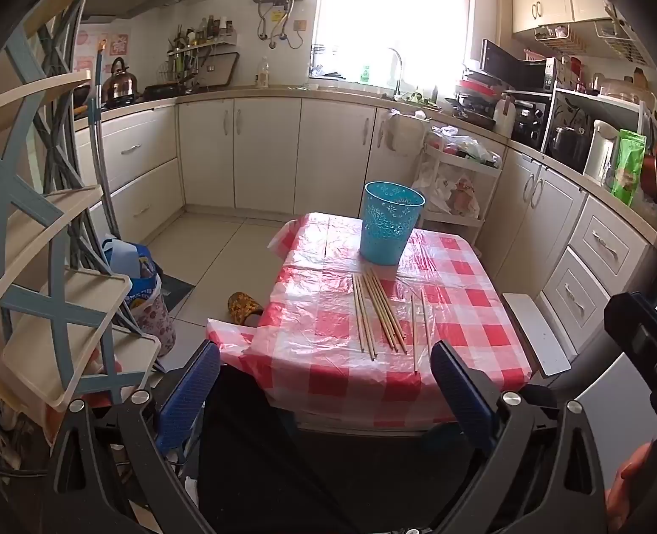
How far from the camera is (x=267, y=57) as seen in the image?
1.32 meters

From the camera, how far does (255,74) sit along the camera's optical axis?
139.8cm

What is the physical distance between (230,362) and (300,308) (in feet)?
0.49

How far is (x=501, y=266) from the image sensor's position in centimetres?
112.3

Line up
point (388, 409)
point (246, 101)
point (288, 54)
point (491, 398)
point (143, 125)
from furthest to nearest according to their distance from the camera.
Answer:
point (288, 54) > point (246, 101) > point (143, 125) > point (388, 409) > point (491, 398)

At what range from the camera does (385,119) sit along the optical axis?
3.620ft

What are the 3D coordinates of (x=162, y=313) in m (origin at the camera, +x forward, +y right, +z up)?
(0.702, -0.528, -0.147)

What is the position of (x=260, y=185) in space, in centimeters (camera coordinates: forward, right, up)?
(140.1, -38.4, 46.1)

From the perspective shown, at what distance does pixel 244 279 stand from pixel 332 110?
0.91 m

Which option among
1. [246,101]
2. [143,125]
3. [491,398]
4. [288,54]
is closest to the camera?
[491,398]

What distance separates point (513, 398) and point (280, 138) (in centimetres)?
139.9

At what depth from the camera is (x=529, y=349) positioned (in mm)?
627

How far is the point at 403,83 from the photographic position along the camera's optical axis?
4.714 ft

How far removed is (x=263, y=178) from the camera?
137.0cm

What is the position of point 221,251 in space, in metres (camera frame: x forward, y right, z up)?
(1.259, -0.549, 0.079)

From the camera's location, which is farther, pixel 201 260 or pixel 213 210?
pixel 213 210

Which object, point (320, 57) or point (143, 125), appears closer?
point (143, 125)

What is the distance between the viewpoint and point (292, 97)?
109.0 cm

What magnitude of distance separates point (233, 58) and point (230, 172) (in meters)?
0.92

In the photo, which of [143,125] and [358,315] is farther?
[143,125]

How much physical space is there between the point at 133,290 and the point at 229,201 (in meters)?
1.01

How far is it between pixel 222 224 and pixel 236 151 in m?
0.44

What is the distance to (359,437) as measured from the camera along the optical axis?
25.06 inches
